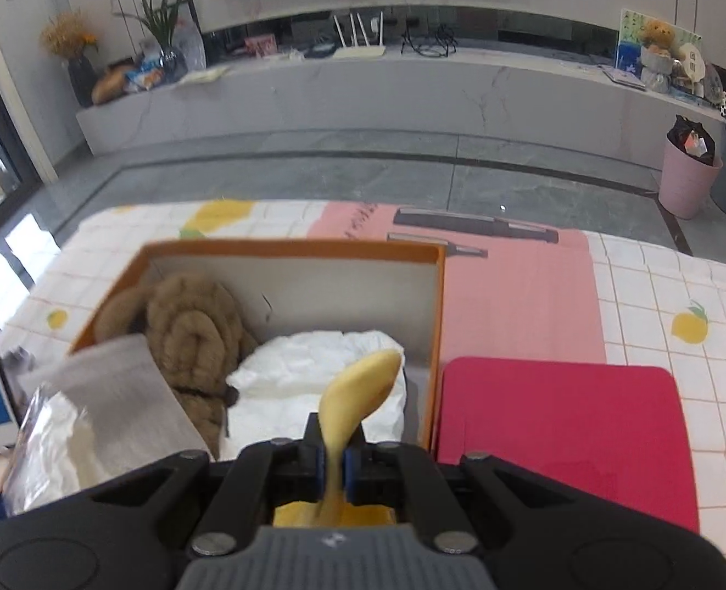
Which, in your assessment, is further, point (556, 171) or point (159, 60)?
point (159, 60)

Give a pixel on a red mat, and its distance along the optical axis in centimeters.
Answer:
(562,430), 14.6 centimeters

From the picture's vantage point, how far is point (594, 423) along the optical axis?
0.146 m

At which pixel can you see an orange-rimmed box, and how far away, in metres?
[288,249], 0.254 metres

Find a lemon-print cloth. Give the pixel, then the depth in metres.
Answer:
[672,298], 0.328 metres

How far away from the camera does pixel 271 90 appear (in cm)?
149.2

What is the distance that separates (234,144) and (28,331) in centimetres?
143.2

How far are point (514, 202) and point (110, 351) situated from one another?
44.41 inches

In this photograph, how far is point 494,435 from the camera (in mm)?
149

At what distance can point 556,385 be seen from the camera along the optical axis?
0.527ft

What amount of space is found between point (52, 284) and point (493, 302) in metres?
0.529

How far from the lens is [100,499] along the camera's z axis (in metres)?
0.064

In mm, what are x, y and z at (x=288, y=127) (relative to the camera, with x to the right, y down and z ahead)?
(-300, -703, 1603)

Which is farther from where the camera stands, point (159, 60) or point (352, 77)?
point (159, 60)

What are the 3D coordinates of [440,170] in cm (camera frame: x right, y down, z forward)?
(25.3, -40.3, 127.6)

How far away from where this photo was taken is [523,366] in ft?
0.556

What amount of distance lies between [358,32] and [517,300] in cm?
151.4

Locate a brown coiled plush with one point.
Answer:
[194,337]

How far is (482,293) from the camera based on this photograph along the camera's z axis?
0.352 meters

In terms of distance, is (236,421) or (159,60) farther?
(159,60)

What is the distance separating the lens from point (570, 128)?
127.7 centimetres
